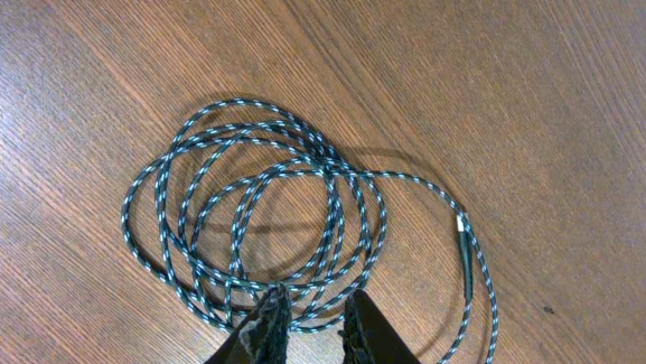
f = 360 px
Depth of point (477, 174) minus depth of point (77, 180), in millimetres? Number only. 62
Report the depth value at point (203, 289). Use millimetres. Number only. 236
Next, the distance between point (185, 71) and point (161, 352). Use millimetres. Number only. 180
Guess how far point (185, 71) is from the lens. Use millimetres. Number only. 222
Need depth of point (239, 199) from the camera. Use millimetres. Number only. 237
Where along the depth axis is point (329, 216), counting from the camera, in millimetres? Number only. 251
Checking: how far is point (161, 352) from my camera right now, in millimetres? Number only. 234
